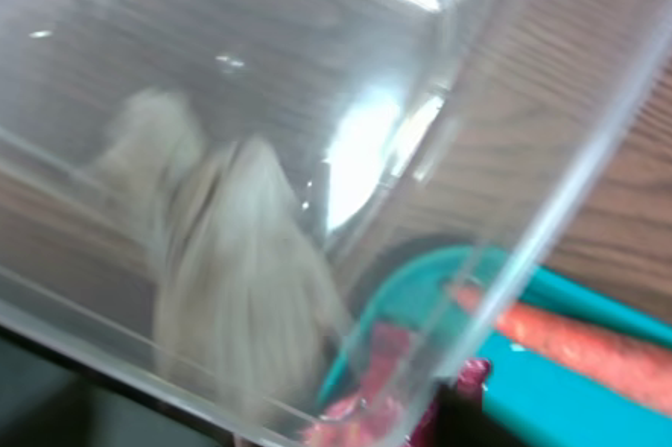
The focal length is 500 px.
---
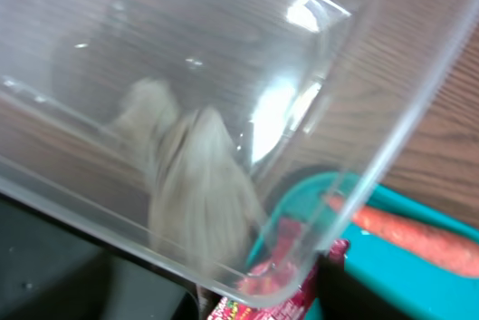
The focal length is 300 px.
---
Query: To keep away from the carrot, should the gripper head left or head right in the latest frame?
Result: left
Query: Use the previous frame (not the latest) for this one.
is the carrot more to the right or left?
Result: right
